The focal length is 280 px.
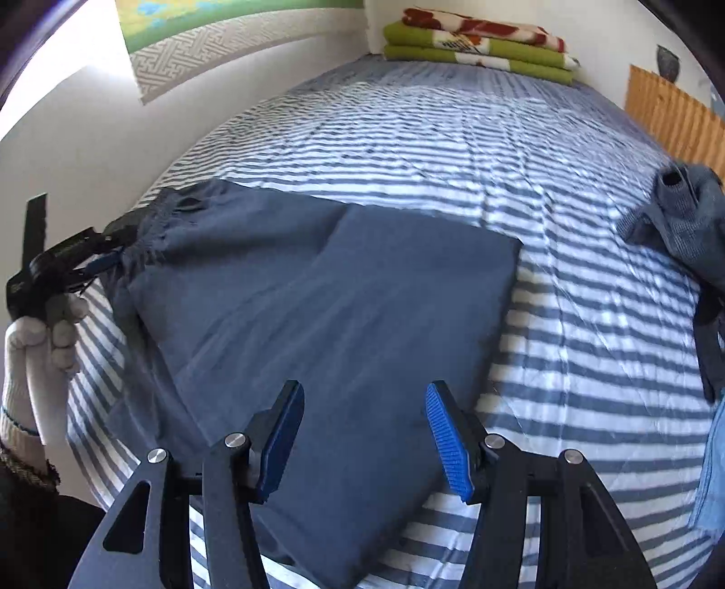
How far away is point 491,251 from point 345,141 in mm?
322

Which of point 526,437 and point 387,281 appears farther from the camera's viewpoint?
point 387,281

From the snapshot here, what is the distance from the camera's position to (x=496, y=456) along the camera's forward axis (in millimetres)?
66

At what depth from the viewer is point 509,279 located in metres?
0.203

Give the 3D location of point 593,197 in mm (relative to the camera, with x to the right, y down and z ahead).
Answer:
(306, -154, 263)

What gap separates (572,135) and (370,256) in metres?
0.544

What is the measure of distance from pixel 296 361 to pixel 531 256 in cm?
22.1

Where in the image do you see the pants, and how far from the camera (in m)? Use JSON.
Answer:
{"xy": [340, 295], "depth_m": 0.222}

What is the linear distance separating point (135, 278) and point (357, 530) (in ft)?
1.177

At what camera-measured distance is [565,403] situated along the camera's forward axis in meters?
0.155

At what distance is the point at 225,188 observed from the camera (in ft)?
1.136

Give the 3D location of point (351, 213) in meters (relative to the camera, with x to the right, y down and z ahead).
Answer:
(-0.013, -0.098, 0.268)

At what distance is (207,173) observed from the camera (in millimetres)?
446

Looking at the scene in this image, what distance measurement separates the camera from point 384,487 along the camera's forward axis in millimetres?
141

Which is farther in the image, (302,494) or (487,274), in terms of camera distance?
(487,274)

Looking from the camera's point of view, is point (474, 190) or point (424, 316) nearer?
point (424, 316)

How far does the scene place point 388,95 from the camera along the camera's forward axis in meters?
0.545

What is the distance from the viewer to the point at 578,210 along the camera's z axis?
25.2cm
